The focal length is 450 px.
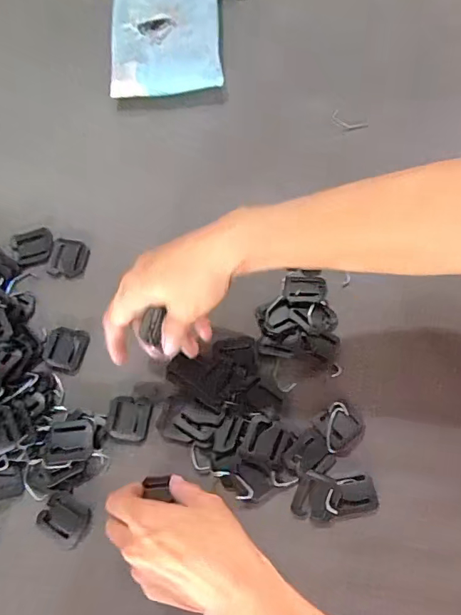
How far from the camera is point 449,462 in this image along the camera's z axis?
32.8 centimetres

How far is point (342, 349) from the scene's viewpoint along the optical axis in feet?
1.279

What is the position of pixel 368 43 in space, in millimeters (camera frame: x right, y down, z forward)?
(182, -318, 605)

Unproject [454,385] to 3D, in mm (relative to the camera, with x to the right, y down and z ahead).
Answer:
(195, 70, 352)

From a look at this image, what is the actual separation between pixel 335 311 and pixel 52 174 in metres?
0.311

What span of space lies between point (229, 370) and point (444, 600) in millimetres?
255

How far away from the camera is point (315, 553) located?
0.319 m

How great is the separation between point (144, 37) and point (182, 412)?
40.3cm

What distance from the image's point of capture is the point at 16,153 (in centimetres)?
51.8

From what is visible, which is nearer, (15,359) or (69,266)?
(15,359)

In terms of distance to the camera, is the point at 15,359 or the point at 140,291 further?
the point at 15,359

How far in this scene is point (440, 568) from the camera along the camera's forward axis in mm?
299

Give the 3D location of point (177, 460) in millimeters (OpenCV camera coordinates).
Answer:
(-40, 133, 373)

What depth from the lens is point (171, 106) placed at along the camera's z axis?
0.555m

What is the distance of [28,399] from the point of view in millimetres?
419

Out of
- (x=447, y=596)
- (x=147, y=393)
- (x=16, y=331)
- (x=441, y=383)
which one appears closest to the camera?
(x=447, y=596)

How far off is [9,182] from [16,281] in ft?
0.349

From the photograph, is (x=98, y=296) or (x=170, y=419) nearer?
(x=170, y=419)

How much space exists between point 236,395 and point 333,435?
91mm

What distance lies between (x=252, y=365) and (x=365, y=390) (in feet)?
0.333

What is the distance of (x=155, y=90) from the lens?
54.8 centimetres

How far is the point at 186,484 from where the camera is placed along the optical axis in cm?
33.5

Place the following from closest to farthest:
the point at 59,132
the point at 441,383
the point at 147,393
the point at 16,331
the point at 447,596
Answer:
the point at 447,596 < the point at 441,383 < the point at 147,393 < the point at 16,331 < the point at 59,132
